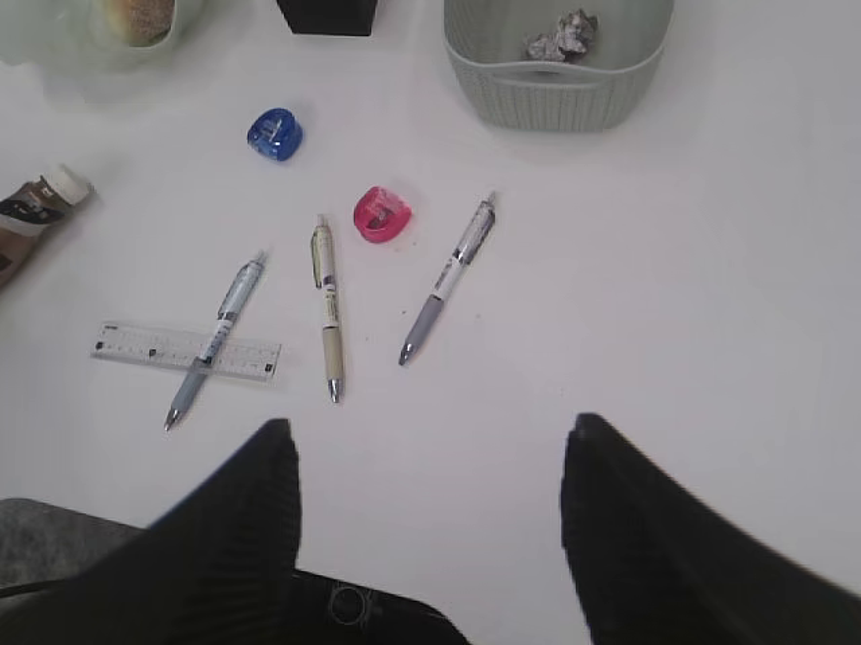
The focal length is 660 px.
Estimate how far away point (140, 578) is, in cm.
7.1
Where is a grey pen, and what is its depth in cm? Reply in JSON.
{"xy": [246, 278], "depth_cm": 50.5}
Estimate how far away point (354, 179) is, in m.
0.527
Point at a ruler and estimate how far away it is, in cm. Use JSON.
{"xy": [132, 343], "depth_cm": 51.2}
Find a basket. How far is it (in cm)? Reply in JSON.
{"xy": [515, 93], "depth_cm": 45.2}
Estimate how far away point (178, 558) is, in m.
0.075
